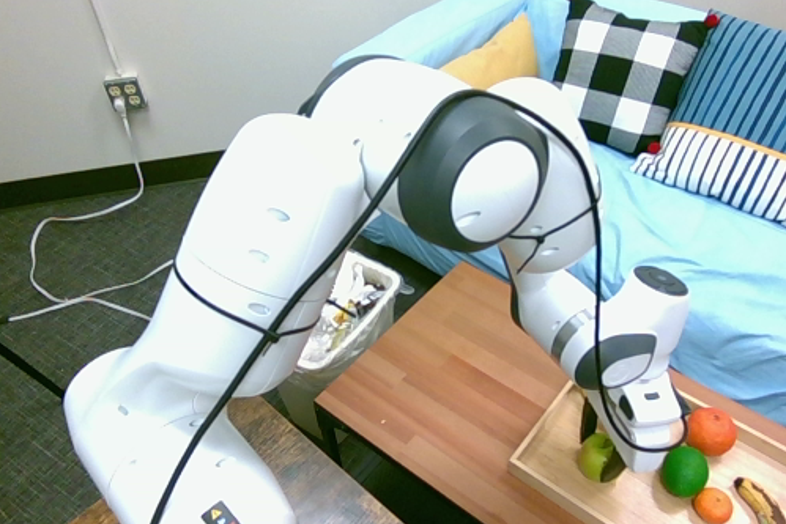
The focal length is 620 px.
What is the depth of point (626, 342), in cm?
69.6
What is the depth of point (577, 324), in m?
0.720
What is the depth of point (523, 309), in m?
0.774
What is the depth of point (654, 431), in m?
0.778
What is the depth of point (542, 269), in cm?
57.3
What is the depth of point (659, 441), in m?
0.779
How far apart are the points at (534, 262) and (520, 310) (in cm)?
22.3
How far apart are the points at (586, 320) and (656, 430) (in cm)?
18.5
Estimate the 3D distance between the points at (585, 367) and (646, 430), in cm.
14.9
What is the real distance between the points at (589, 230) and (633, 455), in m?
0.400
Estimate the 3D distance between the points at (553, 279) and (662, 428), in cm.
23.5
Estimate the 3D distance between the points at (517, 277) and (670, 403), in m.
0.259
